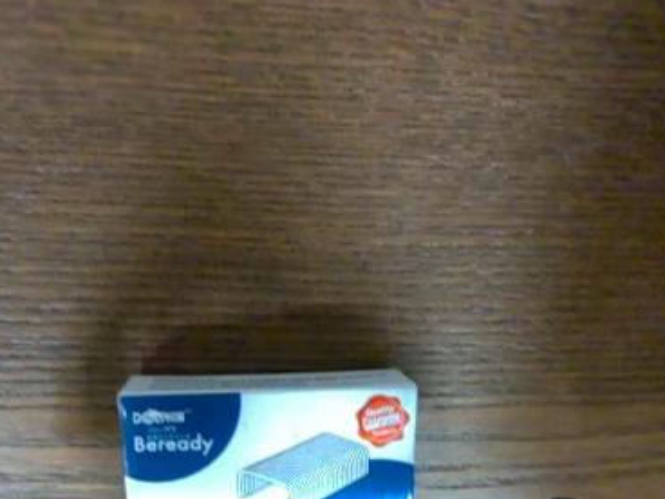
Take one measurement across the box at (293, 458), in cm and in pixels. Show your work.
True size ≈ 5.0 cm
Endpoints: (125, 463), (412, 455)
Size in pixels = √((412 - 125)² + (463 - 455)²) = 287 px
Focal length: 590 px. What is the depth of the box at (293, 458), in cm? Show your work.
Depth = focal length · true size / size in pixels = 590 · 5.0 / 287 = 10.3 cm
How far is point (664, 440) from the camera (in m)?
0.123
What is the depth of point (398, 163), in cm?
11.0
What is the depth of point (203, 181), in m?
0.109
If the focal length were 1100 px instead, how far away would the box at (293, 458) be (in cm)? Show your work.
Depth = focal length · true size / size in pixels = 1100 · 5.0 / 287 = 19.2 cm
